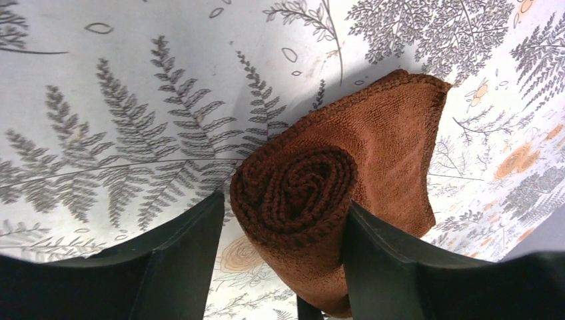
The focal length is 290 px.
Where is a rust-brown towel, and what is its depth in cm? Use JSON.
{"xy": [300, 168], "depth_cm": 13.5}
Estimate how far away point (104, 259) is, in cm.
6.7
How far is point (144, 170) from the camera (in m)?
0.122
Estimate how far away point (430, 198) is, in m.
0.264
